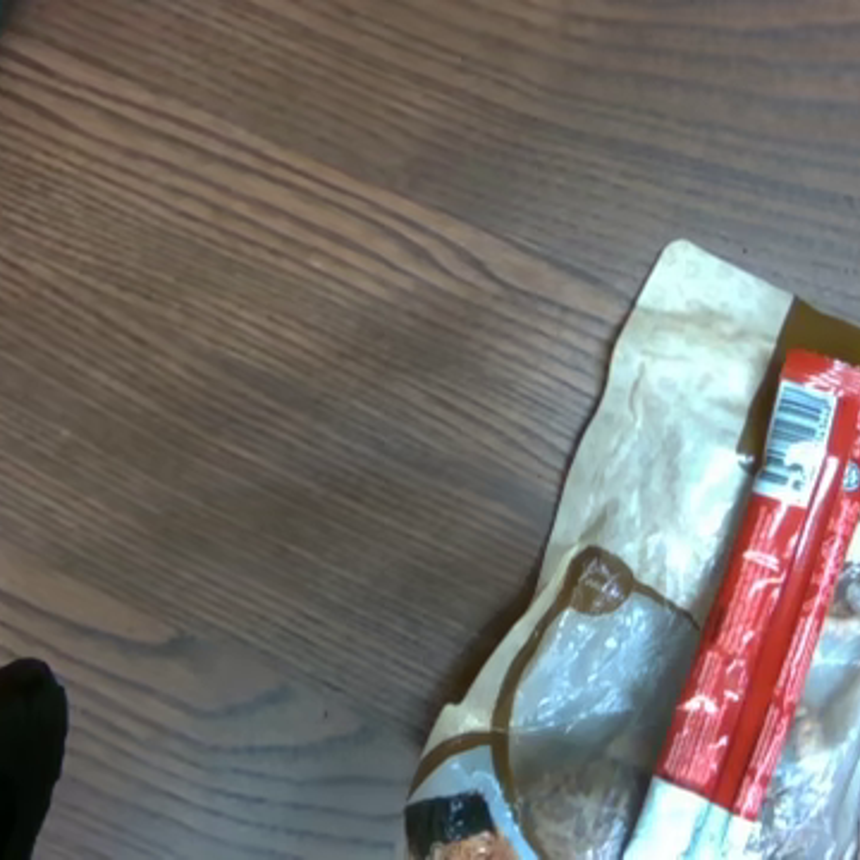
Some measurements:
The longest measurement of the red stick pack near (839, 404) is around 12.5 cm.
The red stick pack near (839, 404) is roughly 2.8 cm across.
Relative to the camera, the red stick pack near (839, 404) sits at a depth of 21.4 cm.
